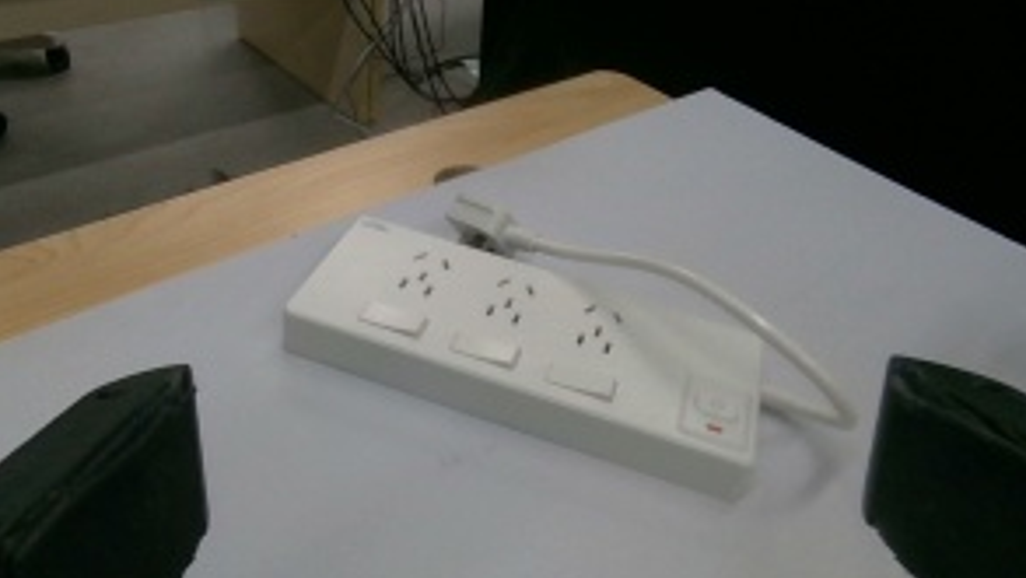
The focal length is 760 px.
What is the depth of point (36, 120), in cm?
166.4
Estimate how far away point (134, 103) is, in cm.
176.8
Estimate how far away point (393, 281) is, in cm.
36.3
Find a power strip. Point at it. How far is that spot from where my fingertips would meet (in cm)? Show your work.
Where the fingertips would meet: at (520, 401), depth ≈ 11.4 cm
Power strip: at (607, 376), depth ≈ 33.0 cm
Ahead = object depth − fingertip depth = 33.0 − 11.4 = 21.6 cm
Right of the fingertips ≈ 5.6 cm
Down from the fingertips ≈ 0.4 cm
Straight-line distance = √(ahead² + right² + down²) = √(21.6² + 5.6² + 0.4²) = 22.3 cm
